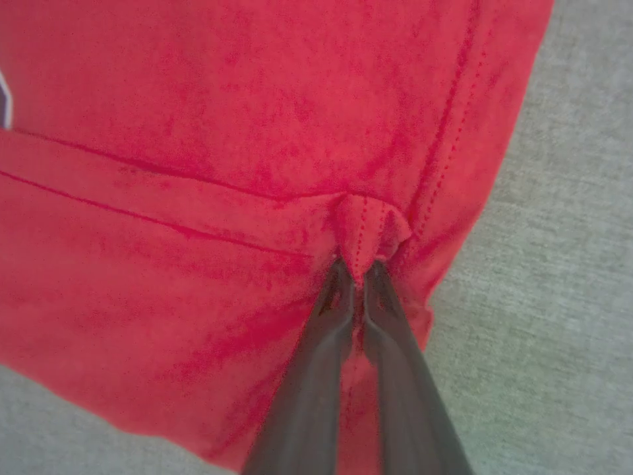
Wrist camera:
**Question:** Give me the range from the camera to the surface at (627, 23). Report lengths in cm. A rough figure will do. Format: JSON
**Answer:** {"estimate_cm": 7}

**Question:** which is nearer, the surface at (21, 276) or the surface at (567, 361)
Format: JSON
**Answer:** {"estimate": "surface at (567, 361)"}

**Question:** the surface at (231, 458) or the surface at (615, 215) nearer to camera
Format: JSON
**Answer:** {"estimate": "surface at (615, 215)"}

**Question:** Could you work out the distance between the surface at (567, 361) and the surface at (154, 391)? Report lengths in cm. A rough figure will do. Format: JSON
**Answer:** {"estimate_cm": 13}

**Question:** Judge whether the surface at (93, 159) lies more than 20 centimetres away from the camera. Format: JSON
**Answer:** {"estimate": false}

